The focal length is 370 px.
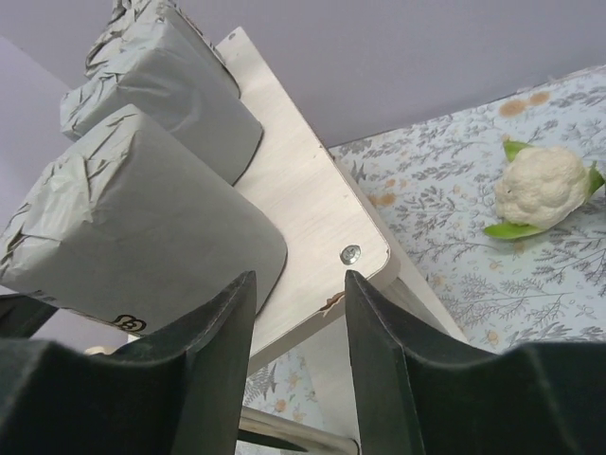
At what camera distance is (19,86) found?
0.81m

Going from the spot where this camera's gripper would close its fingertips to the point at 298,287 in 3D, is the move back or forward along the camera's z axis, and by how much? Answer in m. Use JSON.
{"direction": "forward", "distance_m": 0.058}

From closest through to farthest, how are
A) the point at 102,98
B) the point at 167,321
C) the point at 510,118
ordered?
1. the point at 167,321
2. the point at 102,98
3. the point at 510,118

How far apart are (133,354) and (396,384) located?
48mm

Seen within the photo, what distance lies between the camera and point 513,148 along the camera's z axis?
1.723ft

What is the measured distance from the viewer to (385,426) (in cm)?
7.8

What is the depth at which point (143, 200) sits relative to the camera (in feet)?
0.49

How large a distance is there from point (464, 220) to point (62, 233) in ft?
1.78

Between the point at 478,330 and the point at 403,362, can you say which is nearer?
the point at 403,362

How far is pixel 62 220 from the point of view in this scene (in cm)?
14.0

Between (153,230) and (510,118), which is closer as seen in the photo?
(153,230)

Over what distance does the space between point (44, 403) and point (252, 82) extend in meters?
0.41

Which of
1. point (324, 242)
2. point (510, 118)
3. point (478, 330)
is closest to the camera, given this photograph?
point (324, 242)

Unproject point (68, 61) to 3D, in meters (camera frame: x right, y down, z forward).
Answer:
(-0.538, -0.391, 0.843)

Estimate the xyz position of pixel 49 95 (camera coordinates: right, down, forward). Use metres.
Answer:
(-0.595, -0.320, 0.862)

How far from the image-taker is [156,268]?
161mm

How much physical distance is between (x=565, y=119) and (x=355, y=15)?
0.37m

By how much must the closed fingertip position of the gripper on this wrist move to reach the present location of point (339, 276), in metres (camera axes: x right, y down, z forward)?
(0.020, 0.004, 0.046)

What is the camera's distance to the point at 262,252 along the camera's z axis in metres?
0.20

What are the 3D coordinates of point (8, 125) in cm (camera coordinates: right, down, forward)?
(-63.4, -22.7, 78.9)

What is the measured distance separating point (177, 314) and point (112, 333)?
2.813 ft

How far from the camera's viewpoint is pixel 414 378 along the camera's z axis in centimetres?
5.8

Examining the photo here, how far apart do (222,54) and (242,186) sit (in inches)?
11.80

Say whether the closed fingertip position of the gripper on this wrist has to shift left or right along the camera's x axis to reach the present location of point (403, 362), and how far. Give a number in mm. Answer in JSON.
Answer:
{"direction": "right", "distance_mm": 19}

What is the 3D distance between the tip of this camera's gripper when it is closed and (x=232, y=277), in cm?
5.3

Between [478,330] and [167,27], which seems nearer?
[167,27]

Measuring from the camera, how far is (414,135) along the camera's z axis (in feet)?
2.37
